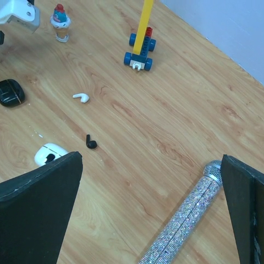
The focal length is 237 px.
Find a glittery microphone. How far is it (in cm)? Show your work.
Position in the image: (187, 215)
Opposite edges: (177, 210), (196, 224)
Size in the image = √((196 − 177)² + (224 − 210)²) = 24 px
True size ≈ 3.7 cm
Depth = focal length × true size ÷ size in the image = 237 × 3.7 ÷ 24 = 36.5 cm
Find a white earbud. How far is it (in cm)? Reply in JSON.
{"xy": [83, 97], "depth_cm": 46.4}
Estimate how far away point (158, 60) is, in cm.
57.1
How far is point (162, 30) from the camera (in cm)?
62.3
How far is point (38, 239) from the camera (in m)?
0.096
